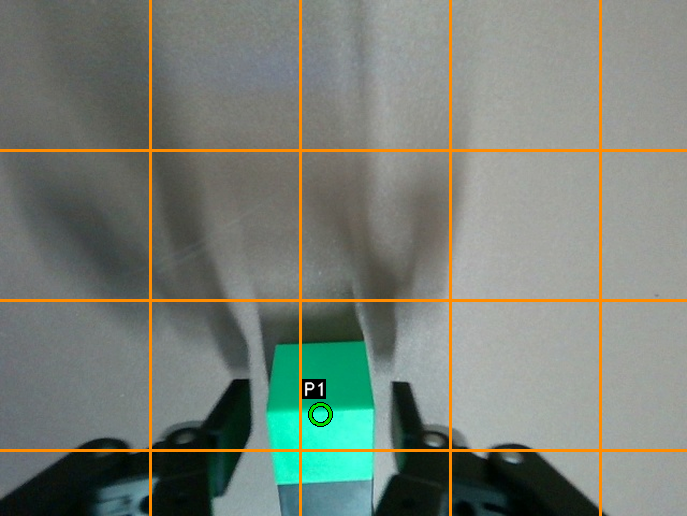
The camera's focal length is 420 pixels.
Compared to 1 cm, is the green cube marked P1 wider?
Yes.

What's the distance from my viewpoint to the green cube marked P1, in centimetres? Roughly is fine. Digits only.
12

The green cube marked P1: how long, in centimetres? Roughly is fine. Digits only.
4

